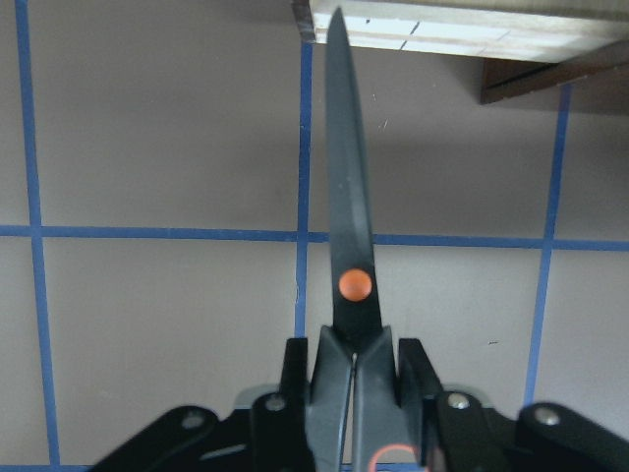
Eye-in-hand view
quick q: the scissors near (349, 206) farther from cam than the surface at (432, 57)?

no

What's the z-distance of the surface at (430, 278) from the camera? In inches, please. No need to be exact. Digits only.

17

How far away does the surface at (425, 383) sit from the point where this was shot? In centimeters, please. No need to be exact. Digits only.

13

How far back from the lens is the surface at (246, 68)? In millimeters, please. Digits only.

401

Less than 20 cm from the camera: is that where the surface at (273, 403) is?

yes

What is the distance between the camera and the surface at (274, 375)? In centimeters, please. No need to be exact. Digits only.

44

